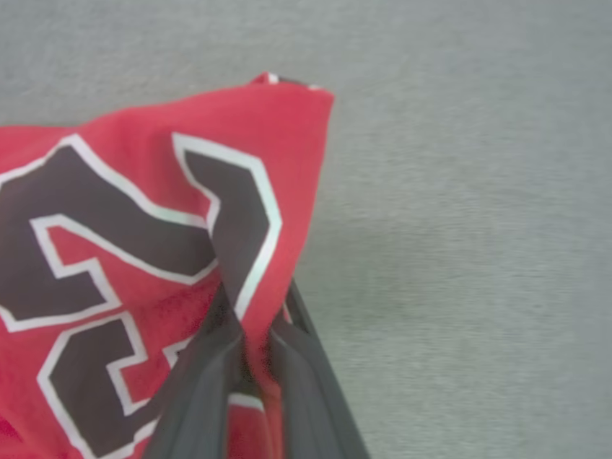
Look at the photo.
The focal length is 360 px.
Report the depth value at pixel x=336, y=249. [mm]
189 mm.
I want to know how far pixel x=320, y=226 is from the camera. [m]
0.189 m.
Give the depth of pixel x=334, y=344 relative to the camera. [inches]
7.1 in.
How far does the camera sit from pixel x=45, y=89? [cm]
16.8 cm.
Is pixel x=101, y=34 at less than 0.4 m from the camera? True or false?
True.
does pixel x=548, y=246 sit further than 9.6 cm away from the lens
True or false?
True.
